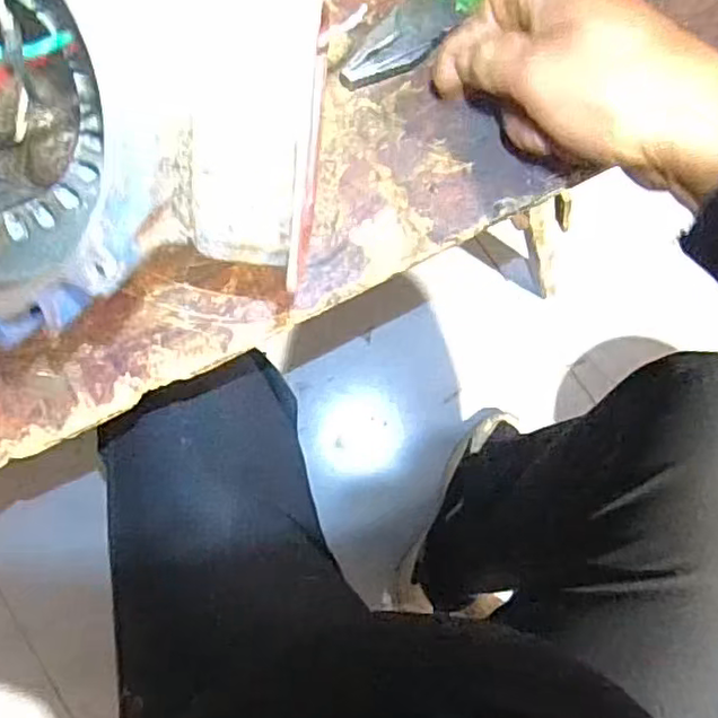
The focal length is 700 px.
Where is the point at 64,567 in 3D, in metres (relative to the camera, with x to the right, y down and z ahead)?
(-0.396, 0.280, 0.952)

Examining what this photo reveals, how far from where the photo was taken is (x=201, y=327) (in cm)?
36.8

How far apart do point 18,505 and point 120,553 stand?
49.2 centimetres

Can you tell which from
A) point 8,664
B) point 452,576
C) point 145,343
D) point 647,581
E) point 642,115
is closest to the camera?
point 642,115

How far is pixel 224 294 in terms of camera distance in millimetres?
371

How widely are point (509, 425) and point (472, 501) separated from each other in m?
0.18

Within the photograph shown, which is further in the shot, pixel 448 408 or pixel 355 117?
pixel 448 408

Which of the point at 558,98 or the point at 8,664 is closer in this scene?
the point at 558,98

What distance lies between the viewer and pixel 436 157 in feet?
1.24

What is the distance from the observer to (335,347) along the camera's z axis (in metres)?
0.98

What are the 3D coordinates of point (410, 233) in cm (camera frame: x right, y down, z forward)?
(2.8, -6.8, 37.4)

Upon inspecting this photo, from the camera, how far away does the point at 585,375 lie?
0.96m

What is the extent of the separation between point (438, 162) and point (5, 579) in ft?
2.82

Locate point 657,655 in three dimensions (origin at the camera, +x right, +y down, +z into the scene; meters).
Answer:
(0.201, 0.199, 0.476)

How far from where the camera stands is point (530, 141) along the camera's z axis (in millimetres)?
330

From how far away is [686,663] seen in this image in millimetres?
471

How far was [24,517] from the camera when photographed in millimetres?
946

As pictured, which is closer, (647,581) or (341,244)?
(341,244)

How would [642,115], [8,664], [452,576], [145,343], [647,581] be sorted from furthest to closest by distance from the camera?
[8,664] > [452,576] > [647,581] > [145,343] > [642,115]

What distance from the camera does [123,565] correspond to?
0.53 meters

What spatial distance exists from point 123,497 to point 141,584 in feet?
0.22

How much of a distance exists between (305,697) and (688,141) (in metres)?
0.34

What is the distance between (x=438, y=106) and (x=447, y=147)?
0.076ft
